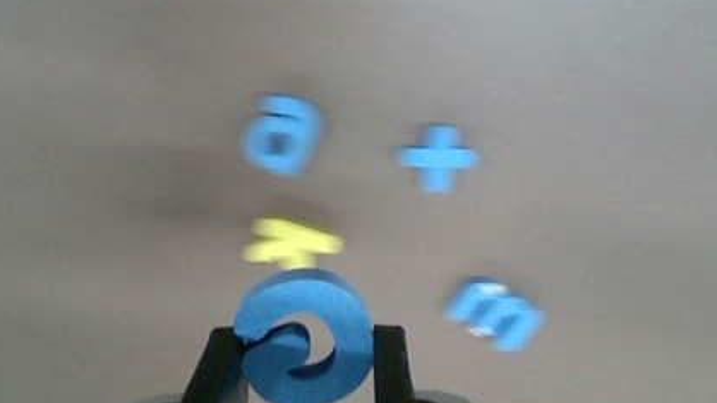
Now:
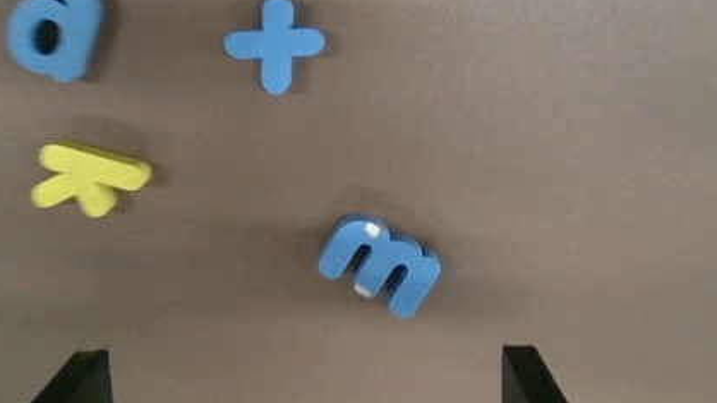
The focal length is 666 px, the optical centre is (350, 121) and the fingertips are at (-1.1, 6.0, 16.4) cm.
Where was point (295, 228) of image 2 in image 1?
[437, 284]
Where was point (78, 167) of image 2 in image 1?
[289, 235]
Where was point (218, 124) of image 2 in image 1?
[390, 209]
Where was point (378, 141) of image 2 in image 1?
[503, 227]
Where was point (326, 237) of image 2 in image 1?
[458, 292]
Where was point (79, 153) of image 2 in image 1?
[291, 226]
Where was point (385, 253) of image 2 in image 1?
[504, 305]
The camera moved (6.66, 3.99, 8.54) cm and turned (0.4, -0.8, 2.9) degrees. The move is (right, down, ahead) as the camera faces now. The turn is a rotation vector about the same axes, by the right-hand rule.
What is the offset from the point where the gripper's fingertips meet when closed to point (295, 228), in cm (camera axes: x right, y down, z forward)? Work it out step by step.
Match in image 1: (437, 284)
Lens distortion: small
With the camera's turn undone = (437, 284) rotated by (-0.4, 0.8, -2.9) degrees = (455, 284)
Parallax in x = 455 - 295 = 160 px
Pixels from centre = 455 - 350 = 105 px
Depth = (focal length * move right - pixels from centre * move ahead) / parallax = (666 * 6.66 - 105 * 8.54) / 160 = (4435.56 - 896.7) / 160 = 3538.86 / 160 = 22.1 cm
Right of the camera = (x - centre x) * depth / focal length = (295 - 350) * 22.1 / 666 = -1.8 cm
Down from the camera = (y - centre y) * depth / focal length = (228 - 121) * 22.1 / 666 = 3.6 cm
From the fingertips = (right, down, depth) - fingertips = (-1.8, 3.6, 22.1) - (-1.1, 6.0, 16.4) = (-0.7, -2.4, 5.7) cm
Would the fingertips close on that exact spot? no
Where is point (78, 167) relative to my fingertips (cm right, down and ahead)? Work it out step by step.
Match in image 1: (289, 235)
Lens distortion: small
With the camera's turn undone = (289, 235) rotated by (-0.4, 0.8, -2.9) degrees = (304, 242)
Parallax in x = 304 - 78 = 226 px
Pixels from centre = 304 - 350 = -46 px
Depth = (focal length * move right - pixels from centre * move ahead) / parallax = (666 * 6.66 - (-46) * 8.54) / 226 = (4435.56 - (-392.84)) / 226 = 4828.4 / 226 = 21.4 cm
Right of the camera = (x - centre x) * depth / focal length = (78 - 350) * 21.4 / 666 = -8.7 cm
Down from the camera = (y - centre y) * depth / focal length = (167 - 121) * 21.4 / 666 = 1.5 cm
From the fingertips = (right, down, depth) - fingertips = (-8.7, 1.5, 21.4) - (-1.1, 6.0, 16.4) = (-7.6, -4.5, 5.0) cm
Would the fingertips close on that exact spot? no
